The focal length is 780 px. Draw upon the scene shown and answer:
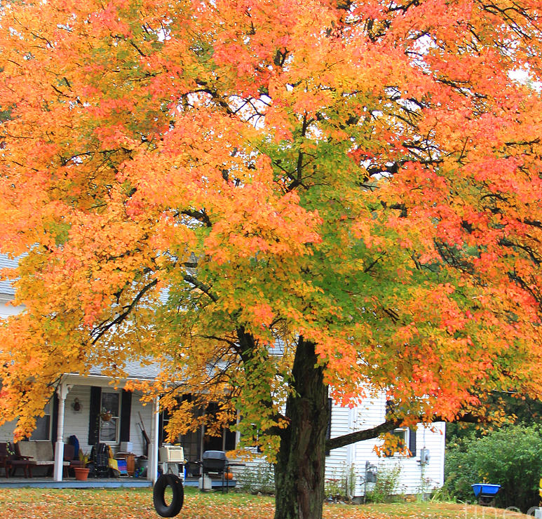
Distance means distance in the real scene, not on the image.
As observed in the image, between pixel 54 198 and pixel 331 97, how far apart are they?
521 centimetres

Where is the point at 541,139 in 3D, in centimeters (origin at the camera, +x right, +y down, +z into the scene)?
(390, -173, 1121)

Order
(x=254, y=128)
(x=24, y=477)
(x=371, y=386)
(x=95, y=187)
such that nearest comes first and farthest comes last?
(x=254, y=128)
(x=95, y=187)
(x=371, y=386)
(x=24, y=477)

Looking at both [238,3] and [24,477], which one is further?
[24,477]

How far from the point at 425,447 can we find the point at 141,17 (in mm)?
19138

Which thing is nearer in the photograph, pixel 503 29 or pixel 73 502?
pixel 503 29

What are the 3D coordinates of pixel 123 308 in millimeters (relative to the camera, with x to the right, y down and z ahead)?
(-2594, 859, 13711)

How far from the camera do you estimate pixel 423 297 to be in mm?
10761

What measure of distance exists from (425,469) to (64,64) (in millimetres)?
19749

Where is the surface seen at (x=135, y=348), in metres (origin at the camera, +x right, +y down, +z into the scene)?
(-2.57, 1.70, 14.76)

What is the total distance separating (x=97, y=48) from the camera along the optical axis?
41.6 ft

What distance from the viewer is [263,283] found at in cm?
1097

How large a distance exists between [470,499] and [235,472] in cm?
915

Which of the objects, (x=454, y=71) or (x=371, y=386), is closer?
(x=454, y=71)

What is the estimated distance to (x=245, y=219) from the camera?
10.0 meters

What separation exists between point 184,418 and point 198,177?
800cm

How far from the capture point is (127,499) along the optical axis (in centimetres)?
2000

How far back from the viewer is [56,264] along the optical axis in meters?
11.7

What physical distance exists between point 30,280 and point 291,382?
4.79 meters

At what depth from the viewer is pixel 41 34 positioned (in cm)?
1365

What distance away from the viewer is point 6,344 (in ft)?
37.1

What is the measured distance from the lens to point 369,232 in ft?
35.8

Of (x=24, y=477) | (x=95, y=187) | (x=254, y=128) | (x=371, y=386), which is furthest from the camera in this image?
(x=24, y=477)
